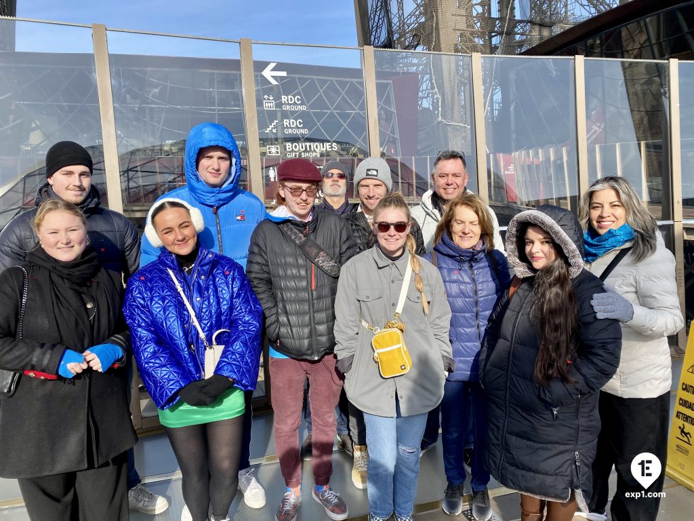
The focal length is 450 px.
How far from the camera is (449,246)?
2680 millimetres

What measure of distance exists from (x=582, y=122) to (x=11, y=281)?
211 inches

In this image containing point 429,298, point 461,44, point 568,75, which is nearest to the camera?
point 429,298

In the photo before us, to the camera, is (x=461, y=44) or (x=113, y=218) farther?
(x=461, y=44)

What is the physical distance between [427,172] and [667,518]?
10.8ft

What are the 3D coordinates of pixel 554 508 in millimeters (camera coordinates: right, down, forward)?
(993, 1184, 2162)

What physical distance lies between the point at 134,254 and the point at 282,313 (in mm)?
1027

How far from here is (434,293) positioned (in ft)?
8.29

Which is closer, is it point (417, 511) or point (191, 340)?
point (191, 340)

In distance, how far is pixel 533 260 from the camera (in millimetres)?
2150

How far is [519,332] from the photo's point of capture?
2131 mm

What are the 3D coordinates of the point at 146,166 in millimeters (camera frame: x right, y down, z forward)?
(-1673, -781, 3766)

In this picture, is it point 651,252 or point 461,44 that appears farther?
point 461,44

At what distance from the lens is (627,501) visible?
2445 mm

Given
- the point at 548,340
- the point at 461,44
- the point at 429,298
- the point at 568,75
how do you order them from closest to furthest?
1. the point at 548,340
2. the point at 429,298
3. the point at 568,75
4. the point at 461,44

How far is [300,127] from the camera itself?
4230 mm

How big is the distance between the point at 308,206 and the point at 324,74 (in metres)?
2.15

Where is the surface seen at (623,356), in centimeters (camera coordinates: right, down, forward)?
(144, 50, 236)

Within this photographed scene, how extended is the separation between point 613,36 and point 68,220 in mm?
17105

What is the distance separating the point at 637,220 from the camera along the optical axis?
234cm

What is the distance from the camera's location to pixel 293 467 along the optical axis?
2.71 m

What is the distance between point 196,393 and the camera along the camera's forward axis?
212 centimetres

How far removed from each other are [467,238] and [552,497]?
1.37 metres
